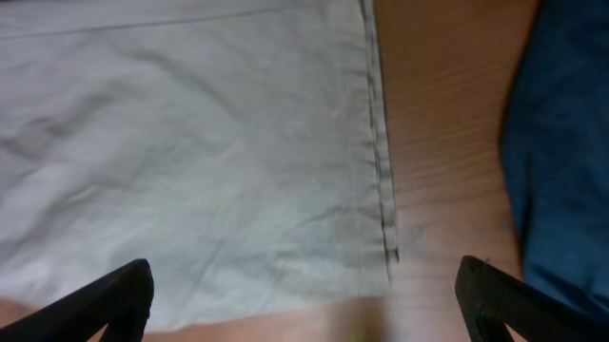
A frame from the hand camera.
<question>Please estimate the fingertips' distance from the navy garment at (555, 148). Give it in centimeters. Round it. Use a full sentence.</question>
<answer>The gap between the jaw tips and the navy garment is about 19 centimetres.</answer>
